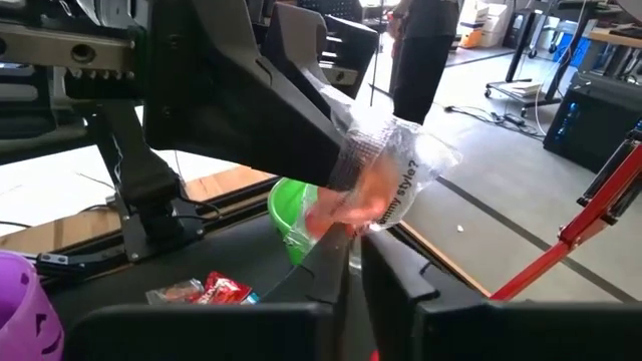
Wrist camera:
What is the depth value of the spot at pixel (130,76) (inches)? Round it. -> 4 inches
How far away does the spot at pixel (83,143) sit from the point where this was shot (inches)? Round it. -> 32 inches
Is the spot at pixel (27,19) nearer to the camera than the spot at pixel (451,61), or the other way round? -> the spot at pixel (27,19)
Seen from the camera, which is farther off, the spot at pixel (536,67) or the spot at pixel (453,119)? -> the spot at pixel (536,67)
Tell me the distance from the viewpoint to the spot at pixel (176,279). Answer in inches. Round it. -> 20 inches
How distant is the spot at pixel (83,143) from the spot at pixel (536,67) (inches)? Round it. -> 192 inches
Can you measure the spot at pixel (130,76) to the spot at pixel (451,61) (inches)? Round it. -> 201 inches
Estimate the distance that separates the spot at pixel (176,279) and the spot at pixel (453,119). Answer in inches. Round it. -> 120 inches
